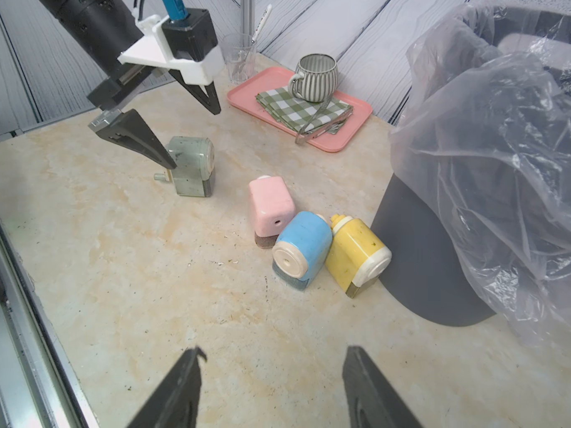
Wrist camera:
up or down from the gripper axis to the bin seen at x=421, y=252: down
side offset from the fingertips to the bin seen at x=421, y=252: right: 6 in
